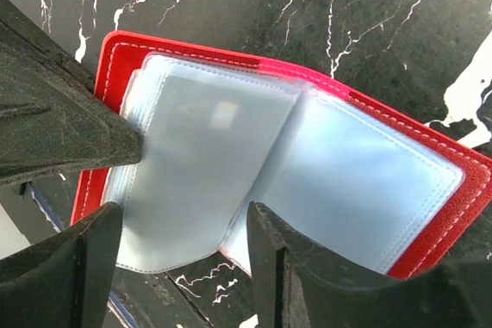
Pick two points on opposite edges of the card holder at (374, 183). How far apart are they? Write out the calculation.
Actual size ≈ 11.1 cm
Edges: (143, 153), (475, 215)
Apparent size = √((475 − 143)² + (215 − 153)²) = 338 px
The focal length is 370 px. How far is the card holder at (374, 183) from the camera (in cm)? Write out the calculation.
Depth = focal length × actual size / apparent size = 370 × 11.1 / 338 = 12.2 cm
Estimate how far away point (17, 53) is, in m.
0.10
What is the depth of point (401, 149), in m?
0.12
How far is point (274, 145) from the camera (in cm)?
14.9
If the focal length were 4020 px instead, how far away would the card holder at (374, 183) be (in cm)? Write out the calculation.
Depth = focal length × actual size / apparent size = 4020 × 11.1 / 338 = 132.0 cm
